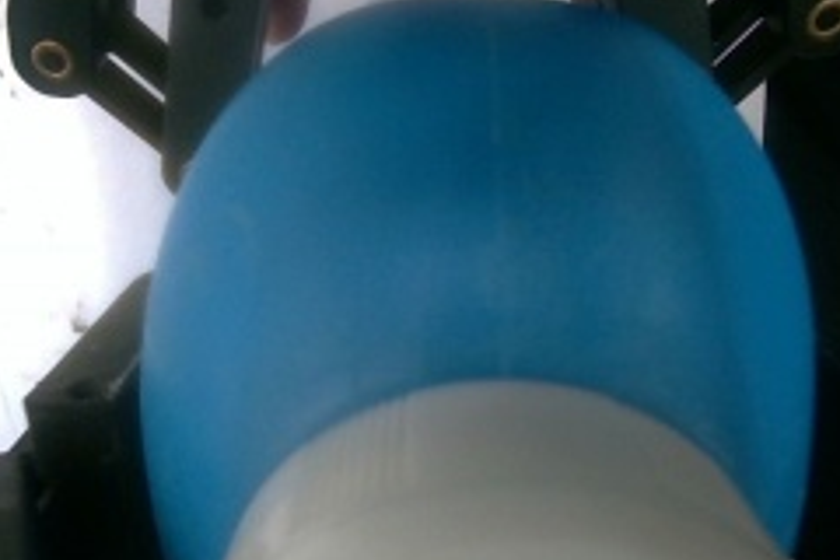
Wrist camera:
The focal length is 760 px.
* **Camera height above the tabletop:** 11 inches.
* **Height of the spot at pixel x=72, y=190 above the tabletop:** 0 inches.
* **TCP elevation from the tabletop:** 7 inches.
